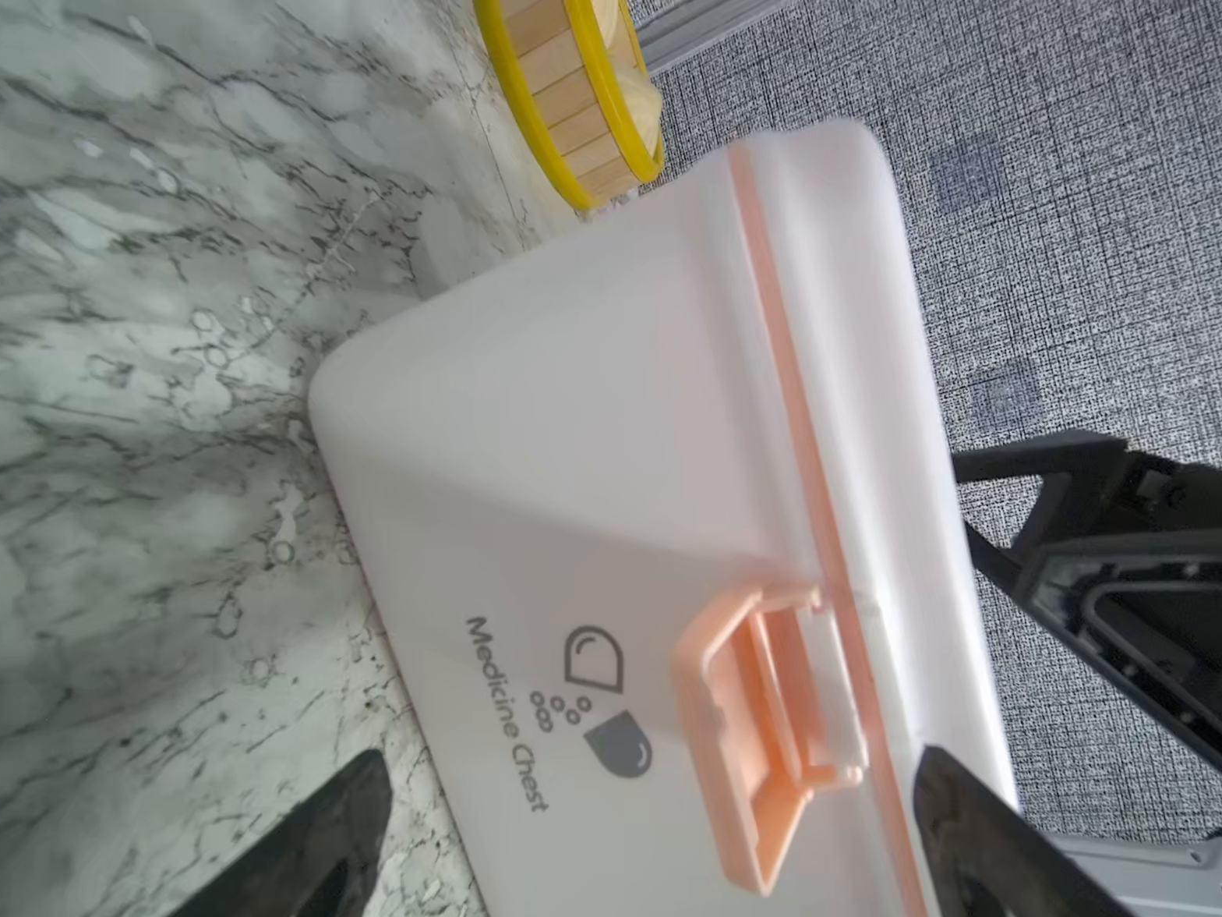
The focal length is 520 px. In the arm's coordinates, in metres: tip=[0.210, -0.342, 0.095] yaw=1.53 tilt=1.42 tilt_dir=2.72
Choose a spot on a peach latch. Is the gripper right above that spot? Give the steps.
Peach latch: at (772, 732)
Where the gripper would land: (298, 807)
Error right in the image ≈ 0.020 m
Error up in the image ≈ 0.010 m
Image right, in the arm's axes = (cos(yaw), sin(yaw)) = (cos(1.53), sin(1.53)) = (0.041, 0.999)
Image up, in the arm's axes = (-sin(yaw), cos(yaw)) = (-0.999, 0.041)
Move = error right × image right + error up × image up = 0.020 × (0.041, 0.999) + 0.010 × (-0.999, 0.041) = (-0.009, 0.020) m
Target = tip + move = (0.210, -0.342) + (-0.009, 0.020) = (0.201, -0.322) m
Length of the move = √((-0.009)² + 0.020²) = 0.022 m
Lined up (within 0.02 m)? 0.022 ≥ 0.02, so no
